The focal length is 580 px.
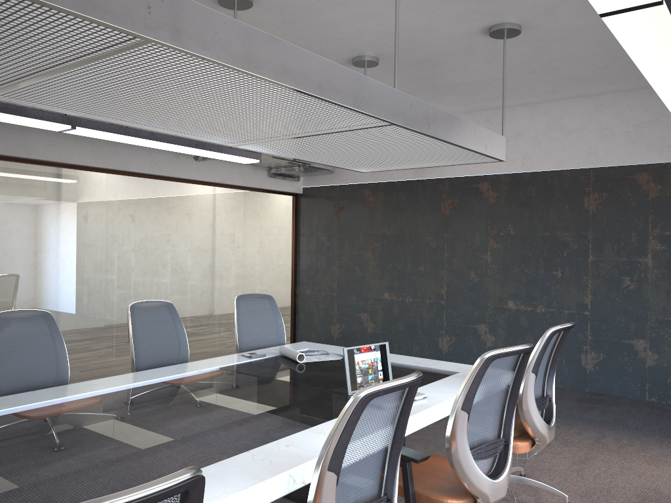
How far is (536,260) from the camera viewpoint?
695cm

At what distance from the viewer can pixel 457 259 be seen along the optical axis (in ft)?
24.8

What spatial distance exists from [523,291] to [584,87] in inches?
95.0

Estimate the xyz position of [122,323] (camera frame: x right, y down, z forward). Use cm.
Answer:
(-250, 84, 681)

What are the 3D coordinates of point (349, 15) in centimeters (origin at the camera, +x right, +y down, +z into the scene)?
(11, -179, 441)

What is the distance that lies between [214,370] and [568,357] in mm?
4513

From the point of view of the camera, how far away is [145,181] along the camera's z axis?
277 inches

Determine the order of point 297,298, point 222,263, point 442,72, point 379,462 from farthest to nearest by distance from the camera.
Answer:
point 297,298 → point 222,263 → point 442,72 → point 379,462

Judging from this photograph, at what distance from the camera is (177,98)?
9.47ft

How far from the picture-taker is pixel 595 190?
655 cm

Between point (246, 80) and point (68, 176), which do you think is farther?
point (68, 176)

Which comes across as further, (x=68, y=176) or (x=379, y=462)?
(x=68, y=176)

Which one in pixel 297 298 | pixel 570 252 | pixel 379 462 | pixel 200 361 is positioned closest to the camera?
pixel 379 462

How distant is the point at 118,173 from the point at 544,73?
15.6 ft

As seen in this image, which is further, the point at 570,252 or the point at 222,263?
the point at 222,263

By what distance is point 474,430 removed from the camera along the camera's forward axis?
2694 mm

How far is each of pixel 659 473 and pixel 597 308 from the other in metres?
2.63

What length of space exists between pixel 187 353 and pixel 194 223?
3.46 m

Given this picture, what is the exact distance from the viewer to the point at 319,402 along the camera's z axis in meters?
3.14

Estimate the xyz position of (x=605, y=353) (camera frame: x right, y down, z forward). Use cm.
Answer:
(301, 114, 648)

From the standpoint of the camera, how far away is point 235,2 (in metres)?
4.10

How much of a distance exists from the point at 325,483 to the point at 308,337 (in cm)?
730

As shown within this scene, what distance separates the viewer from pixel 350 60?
5.46 meters
